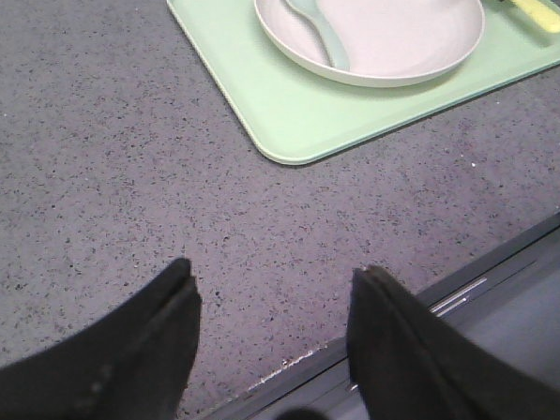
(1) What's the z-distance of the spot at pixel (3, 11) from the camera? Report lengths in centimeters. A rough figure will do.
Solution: I'd say 46 cm.
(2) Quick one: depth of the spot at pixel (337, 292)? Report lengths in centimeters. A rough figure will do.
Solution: 32 cm.
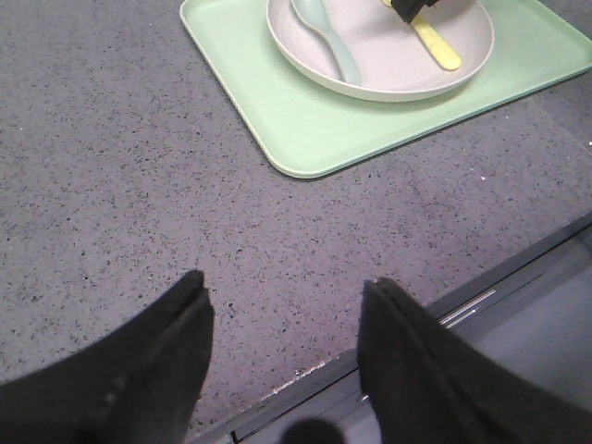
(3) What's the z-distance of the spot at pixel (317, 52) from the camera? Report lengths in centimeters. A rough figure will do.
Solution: I'd say 45 cm.
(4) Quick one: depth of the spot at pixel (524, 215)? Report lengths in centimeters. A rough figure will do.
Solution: 36 cm.
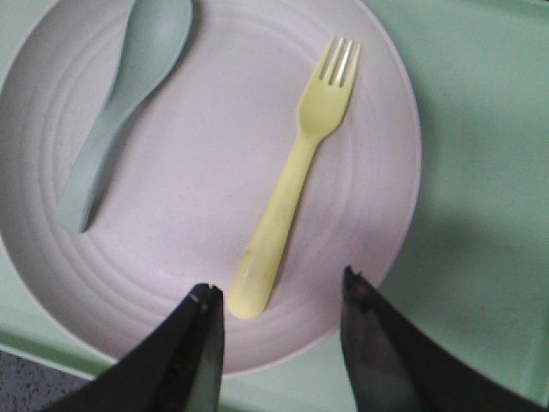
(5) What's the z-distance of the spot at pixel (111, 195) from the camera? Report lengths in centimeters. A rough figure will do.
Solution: I'd say 24 cm.
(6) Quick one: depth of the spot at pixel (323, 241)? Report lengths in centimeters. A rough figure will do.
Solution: 23 cm.
